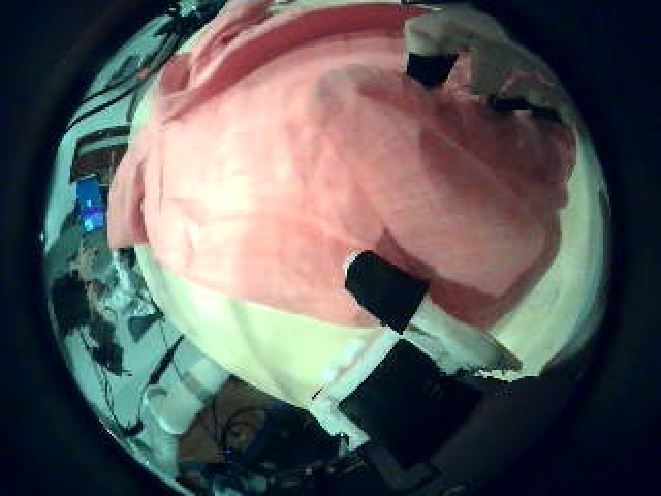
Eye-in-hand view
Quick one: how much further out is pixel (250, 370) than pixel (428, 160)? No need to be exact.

My estimate is 15 centimetres.

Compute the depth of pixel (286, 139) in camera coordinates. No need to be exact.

It's about 8 centimetres away.

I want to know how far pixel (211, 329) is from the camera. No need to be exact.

20 centimetres from the camera.

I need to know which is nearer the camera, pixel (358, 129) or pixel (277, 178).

pixel (358, 129)

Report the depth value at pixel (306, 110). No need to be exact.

Close to 7 centimetres.

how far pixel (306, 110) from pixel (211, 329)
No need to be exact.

It comes to 31 centimetres.

